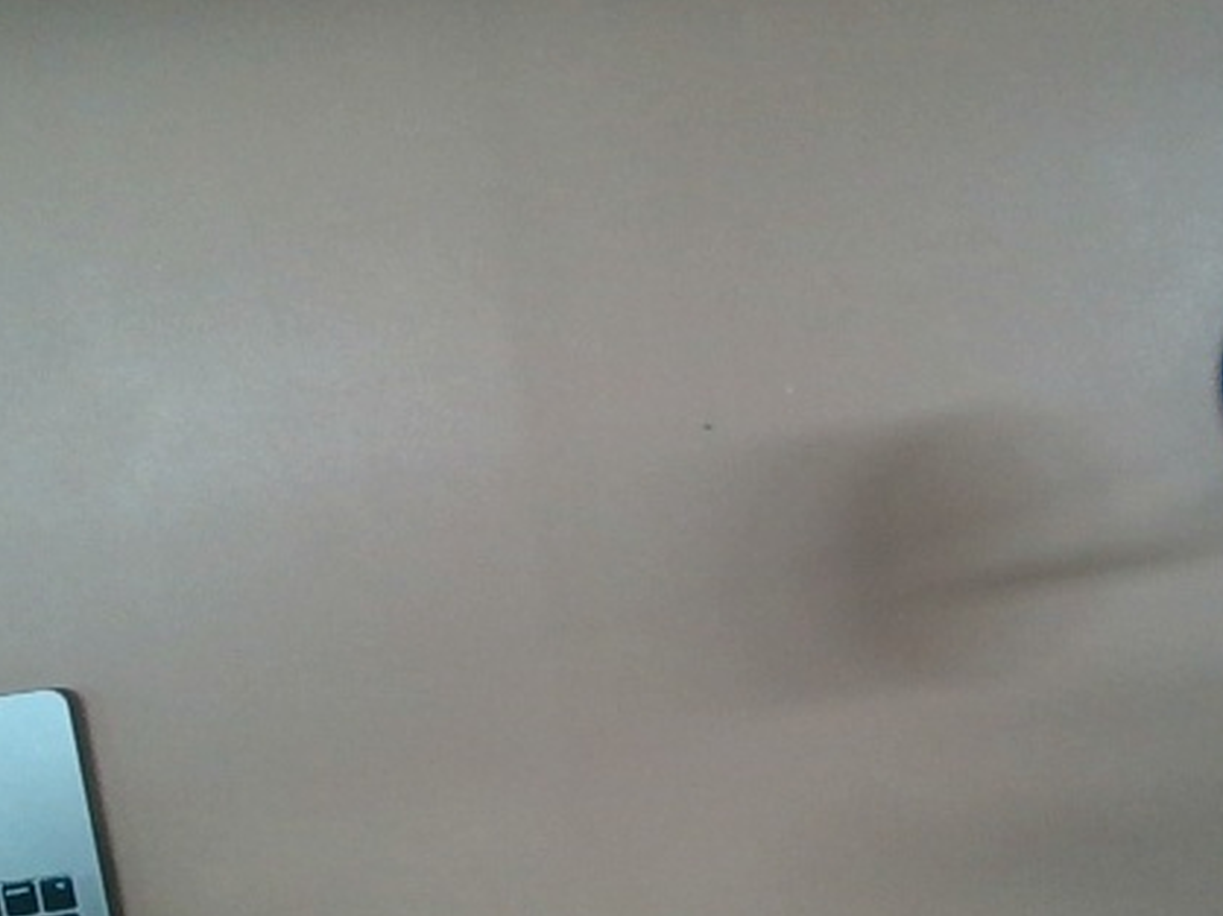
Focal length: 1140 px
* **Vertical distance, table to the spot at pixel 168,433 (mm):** 0
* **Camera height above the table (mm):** 541
